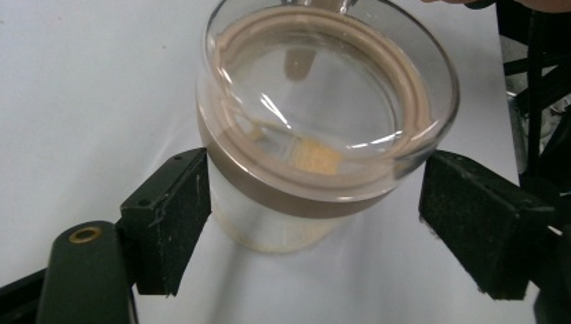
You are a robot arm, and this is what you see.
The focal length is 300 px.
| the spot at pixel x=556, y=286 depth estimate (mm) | 62 |
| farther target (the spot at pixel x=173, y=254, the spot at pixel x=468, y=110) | spot at pixel x=468, y=110 |
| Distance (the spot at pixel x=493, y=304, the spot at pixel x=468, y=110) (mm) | 141 |
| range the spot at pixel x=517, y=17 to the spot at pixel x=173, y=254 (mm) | 1451 |
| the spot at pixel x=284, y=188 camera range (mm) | 81 |
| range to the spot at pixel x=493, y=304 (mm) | 173 |
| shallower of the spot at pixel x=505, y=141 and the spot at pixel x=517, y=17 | spot at pixel x=505, y=141 |
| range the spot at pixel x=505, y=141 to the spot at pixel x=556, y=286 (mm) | 209 |
